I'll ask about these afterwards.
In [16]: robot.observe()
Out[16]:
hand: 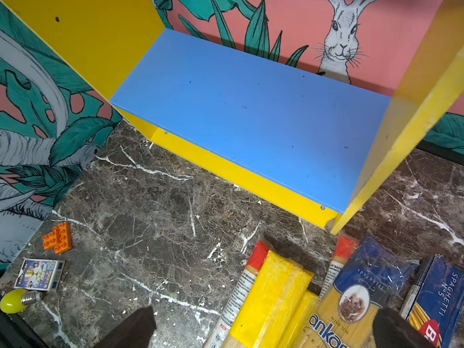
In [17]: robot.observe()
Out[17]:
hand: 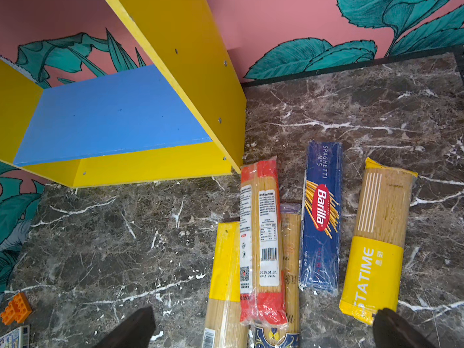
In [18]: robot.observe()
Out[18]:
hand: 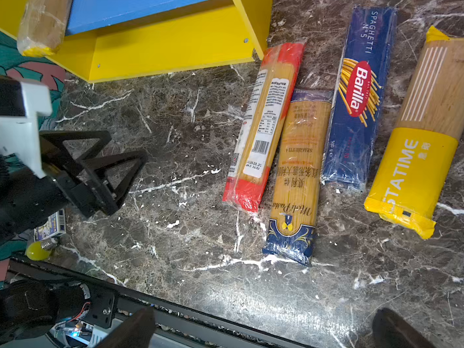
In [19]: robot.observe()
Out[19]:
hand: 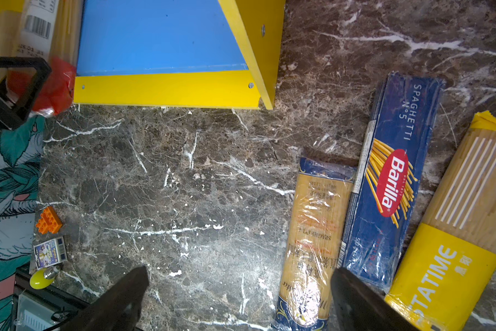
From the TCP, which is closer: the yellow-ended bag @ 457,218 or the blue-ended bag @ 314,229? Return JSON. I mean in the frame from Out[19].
{"estimate": "blue-ended bag"}
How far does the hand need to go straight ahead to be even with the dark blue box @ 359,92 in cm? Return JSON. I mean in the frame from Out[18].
{"estimate_cm": 28.9}
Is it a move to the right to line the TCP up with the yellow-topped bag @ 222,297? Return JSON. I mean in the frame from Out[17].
{"estimate": false}
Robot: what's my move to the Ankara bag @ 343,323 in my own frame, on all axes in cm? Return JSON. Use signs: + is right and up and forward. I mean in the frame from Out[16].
{"right_cm": 12.1, "up_cm": -21.8, "forward_cm": 14.7}
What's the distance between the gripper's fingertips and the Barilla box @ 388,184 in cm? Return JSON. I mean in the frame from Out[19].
{"estimate_cm": 24.7}
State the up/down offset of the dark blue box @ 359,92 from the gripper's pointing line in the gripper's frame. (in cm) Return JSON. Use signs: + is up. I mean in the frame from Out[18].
{"up_cm": 6.6}
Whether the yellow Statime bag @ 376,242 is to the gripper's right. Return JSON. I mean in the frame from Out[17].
{"estimate": true}
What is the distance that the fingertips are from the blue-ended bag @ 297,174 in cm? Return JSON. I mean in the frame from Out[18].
{"estimate_cm": 27.2}
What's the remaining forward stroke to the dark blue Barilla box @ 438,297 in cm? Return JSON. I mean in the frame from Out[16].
{"estimate_cm": 17.8}
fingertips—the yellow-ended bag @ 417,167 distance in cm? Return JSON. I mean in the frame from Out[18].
{"estimate_cm": 30.7}
